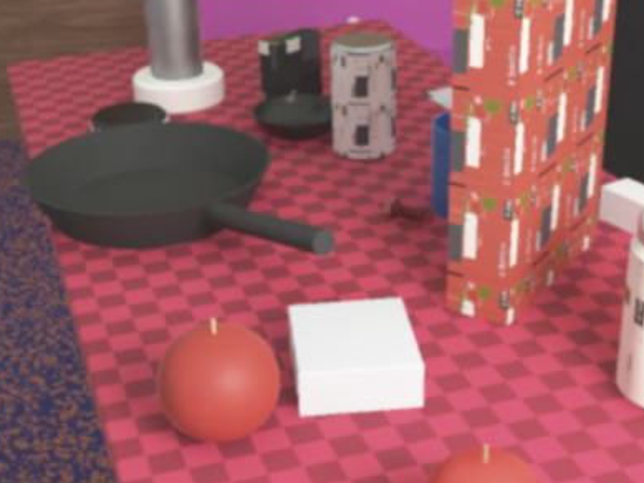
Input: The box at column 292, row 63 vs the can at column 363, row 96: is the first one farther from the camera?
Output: yep
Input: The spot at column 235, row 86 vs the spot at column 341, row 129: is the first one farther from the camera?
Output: yep
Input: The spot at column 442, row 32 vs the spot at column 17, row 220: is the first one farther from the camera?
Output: nope
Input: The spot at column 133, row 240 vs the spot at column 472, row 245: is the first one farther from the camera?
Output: yep
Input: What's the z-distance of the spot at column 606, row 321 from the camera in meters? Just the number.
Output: 0.90
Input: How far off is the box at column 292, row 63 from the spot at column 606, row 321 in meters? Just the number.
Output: 0.60
